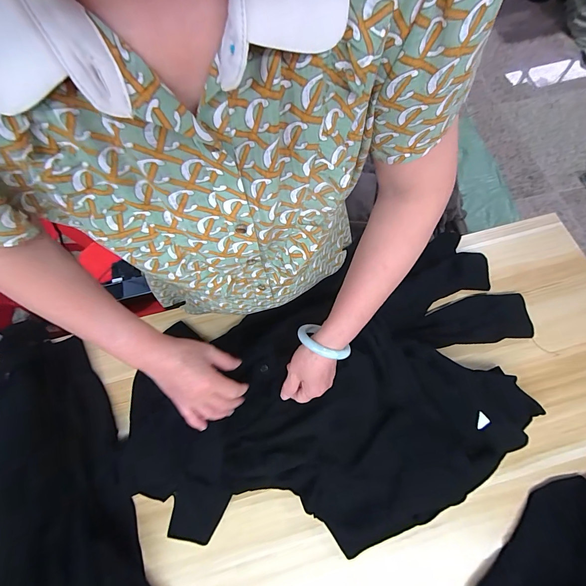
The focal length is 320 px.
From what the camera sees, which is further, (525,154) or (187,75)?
(525,154)

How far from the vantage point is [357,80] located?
0.607 feet

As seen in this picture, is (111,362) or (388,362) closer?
(388,362)

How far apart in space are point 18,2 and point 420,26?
192mm

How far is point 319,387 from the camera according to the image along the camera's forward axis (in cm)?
41.1

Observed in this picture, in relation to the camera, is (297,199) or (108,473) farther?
(108,473)

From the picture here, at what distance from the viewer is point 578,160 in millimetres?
1653

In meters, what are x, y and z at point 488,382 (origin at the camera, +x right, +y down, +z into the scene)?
(0.290, 0.134, 0.481)

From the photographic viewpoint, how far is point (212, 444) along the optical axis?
44.8 cm

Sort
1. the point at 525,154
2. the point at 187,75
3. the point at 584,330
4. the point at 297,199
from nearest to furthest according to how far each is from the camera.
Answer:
the point at 187,75, the point at 297,199, the point at 584,330, the point at 525,154

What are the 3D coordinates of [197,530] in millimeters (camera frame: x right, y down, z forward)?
(-141, 351, 478)

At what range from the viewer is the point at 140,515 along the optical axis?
48.9cm

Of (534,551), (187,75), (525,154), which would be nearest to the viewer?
(187,75)

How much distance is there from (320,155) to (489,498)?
0.553 metres

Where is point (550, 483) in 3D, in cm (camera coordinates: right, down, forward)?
(39.4, 29.1, 49.5)

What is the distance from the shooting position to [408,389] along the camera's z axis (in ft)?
1.420

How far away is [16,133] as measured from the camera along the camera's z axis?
7.17 inches

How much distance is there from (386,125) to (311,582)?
22.73 inches

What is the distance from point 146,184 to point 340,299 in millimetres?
243

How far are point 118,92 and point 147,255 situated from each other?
0.134 meters

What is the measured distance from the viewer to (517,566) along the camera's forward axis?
1.472 feet

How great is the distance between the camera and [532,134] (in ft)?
5.770

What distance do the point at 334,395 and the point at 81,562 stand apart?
39.1 centimetres
